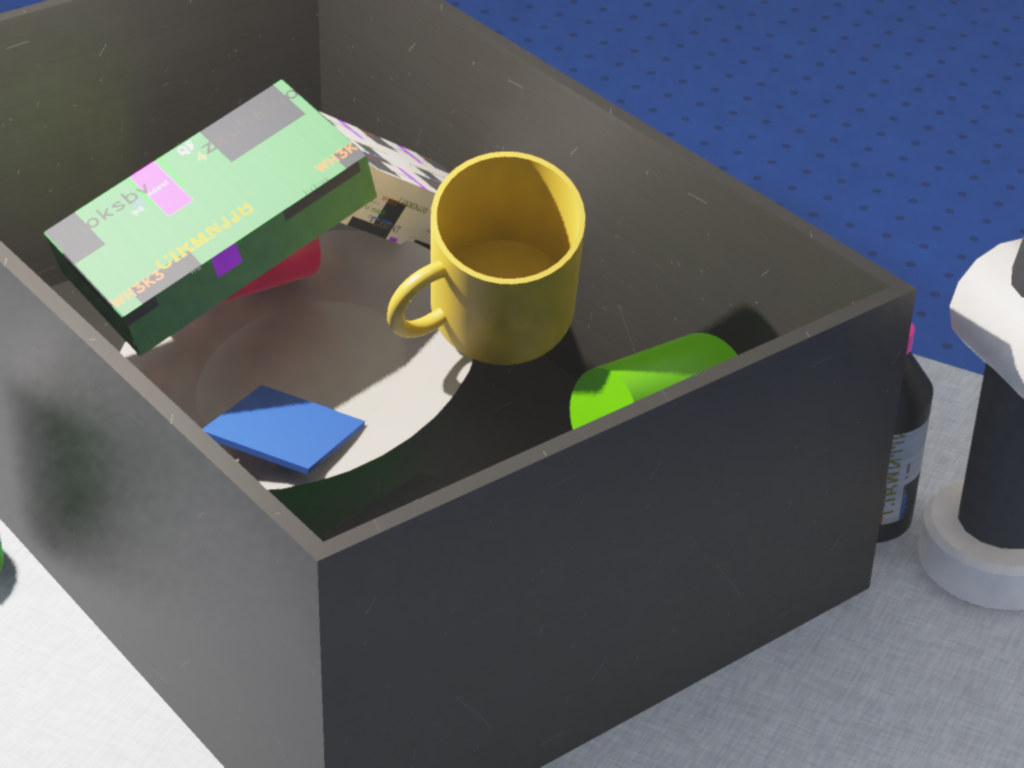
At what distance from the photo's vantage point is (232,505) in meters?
1.07

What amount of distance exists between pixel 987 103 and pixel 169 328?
2.12 metres

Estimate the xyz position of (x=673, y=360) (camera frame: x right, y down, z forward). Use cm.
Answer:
(9.4, -1.4, 126.7)

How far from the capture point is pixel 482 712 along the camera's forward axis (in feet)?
3.79

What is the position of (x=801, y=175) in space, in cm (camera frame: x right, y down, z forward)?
(39.4, -28.4, 297.0)

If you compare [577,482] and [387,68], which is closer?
[577,482]

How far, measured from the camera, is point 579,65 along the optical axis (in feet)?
10.56

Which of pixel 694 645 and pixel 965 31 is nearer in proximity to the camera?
pixel 694 645

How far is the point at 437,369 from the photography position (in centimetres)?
131.9

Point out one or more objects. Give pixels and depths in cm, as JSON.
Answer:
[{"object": "tile", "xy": [284, 429], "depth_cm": 128.0}, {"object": "box", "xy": [211, 216], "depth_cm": 127.1}]

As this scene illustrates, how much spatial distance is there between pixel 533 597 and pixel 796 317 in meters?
0.27

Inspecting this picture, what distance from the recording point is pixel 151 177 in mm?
1296

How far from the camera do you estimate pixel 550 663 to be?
1173mm

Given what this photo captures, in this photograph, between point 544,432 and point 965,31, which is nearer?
point 544,432

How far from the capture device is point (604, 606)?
1.18 metres

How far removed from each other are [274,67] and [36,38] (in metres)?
0.20

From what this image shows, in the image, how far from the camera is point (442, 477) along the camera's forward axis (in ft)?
4.66

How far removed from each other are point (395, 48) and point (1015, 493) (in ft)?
1.81
